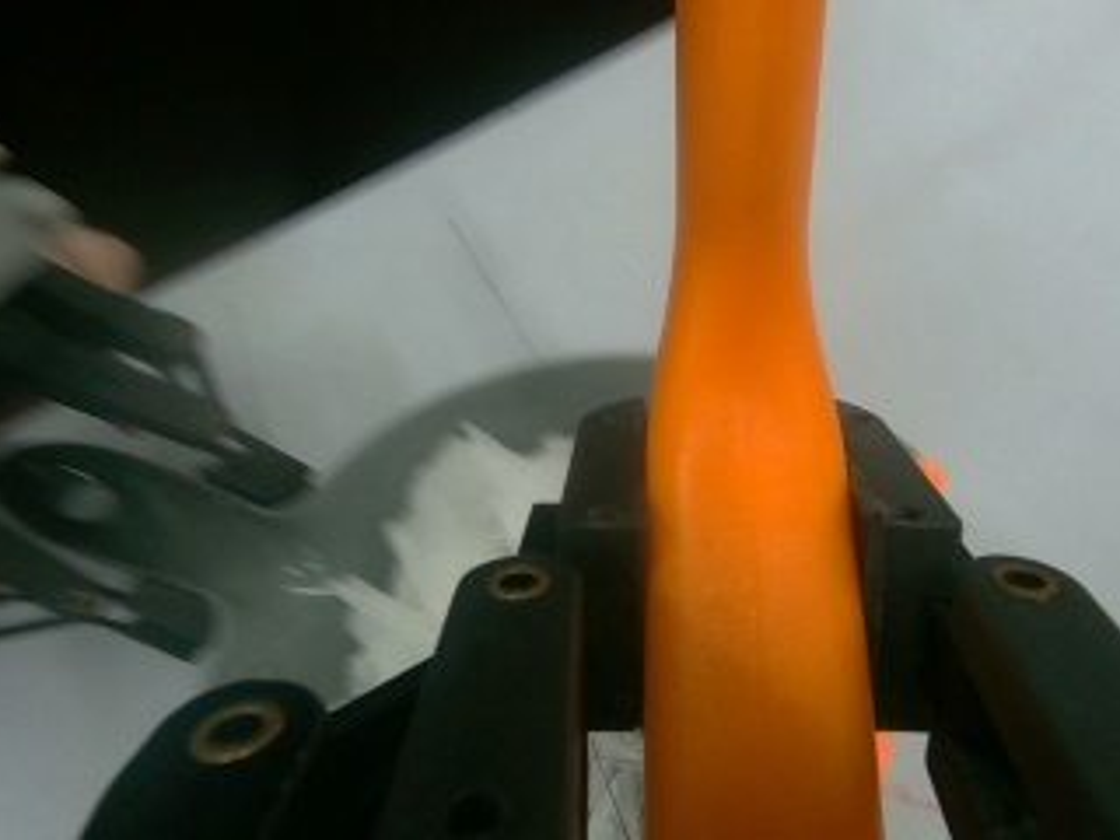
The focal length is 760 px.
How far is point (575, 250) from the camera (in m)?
0.277
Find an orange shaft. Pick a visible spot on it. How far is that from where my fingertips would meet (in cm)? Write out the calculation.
Where the fingertips would meet: pixel (716, 463), depth ≈ 11.2 cm
Orange shaft: pixel (757, 726), depth ≈ 6.8 cm
Forward = object depth − fingertip depth = 6.8 − 11.2 = -4.4 cm
Right of the fingertips ≈ 0.0 cm
Down from the fingertips ≈ 2.1 cm
Distance = √(forward² + right² + down²) = √((-4.4)² + 0.0² + 2.1²) = 4.9 cm
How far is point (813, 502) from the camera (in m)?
0.081
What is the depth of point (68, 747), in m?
0.211
